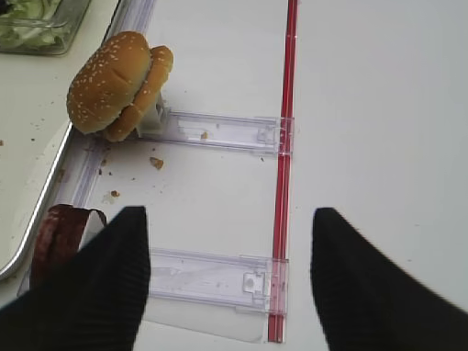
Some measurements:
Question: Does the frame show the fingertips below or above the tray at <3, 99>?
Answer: Below.

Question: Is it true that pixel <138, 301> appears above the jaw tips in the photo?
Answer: No.

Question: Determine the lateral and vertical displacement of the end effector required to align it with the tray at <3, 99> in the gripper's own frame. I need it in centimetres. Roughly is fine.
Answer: 21 centimetres left and 7 centimetres down.

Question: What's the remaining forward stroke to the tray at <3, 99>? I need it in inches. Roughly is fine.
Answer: Approximately 12 inches.

